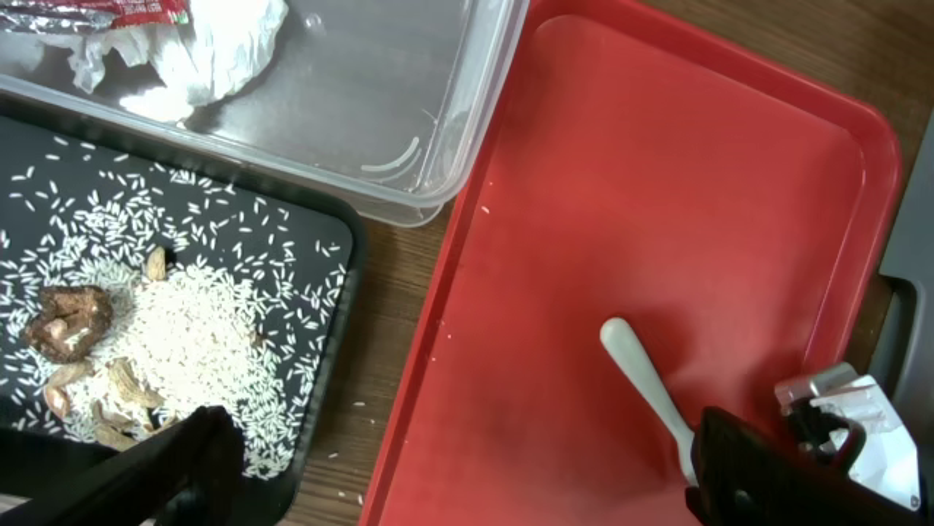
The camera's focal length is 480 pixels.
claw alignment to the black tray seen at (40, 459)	left 233 millimeters; down 135 millimeters
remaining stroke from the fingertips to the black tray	111 millimeters
